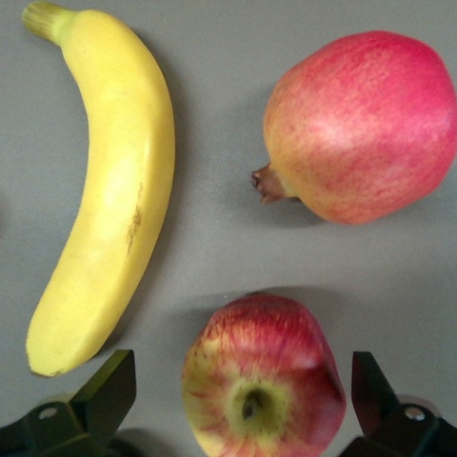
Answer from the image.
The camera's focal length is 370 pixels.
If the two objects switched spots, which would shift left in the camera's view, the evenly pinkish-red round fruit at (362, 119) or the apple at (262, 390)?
the evenly pinkish-red round fruit

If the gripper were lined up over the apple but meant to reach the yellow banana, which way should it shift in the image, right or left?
left

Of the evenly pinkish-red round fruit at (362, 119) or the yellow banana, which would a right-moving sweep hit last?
the evenly pinkish-red round fruit

